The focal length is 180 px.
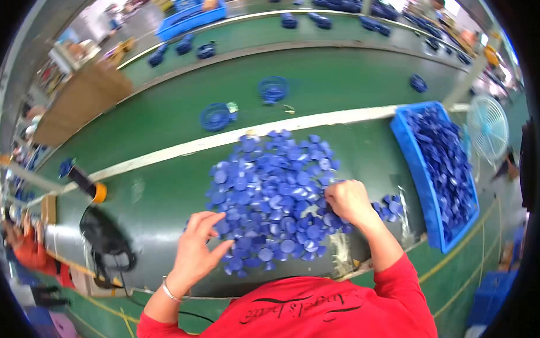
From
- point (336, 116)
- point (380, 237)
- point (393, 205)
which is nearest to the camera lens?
point (380, 237)

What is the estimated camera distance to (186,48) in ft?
2.079

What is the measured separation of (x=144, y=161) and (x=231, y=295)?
0.463 metres

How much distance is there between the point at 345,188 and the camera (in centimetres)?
32.5

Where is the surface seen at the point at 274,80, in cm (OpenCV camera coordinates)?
(1.6, -26.8, 50.5)

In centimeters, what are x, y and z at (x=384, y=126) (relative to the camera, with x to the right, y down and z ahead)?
(35.1, -12.7, 45.7)

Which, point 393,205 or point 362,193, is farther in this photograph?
point 393,205

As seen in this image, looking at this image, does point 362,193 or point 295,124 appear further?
point 295,124

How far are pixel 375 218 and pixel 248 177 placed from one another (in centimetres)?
28.6

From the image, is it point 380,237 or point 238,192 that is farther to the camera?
point 238,192

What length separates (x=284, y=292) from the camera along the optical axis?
272 millimetres

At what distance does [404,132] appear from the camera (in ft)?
1.288

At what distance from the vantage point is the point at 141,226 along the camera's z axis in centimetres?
40.6

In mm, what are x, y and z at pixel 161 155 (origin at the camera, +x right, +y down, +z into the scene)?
(-320, -39, 464)

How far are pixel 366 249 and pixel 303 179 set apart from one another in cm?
23.7

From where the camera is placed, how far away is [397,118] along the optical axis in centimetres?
40.9

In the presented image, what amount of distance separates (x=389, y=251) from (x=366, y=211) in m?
0.111

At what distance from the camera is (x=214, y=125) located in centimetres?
47.4

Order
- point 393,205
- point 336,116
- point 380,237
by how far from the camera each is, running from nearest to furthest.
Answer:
point 380,237 → point 393,205 → point 336,116

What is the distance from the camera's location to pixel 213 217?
0.304 meters

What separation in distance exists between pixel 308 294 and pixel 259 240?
0.547 feet

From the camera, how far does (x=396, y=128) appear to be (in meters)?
0.427

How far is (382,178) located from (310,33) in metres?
0.714
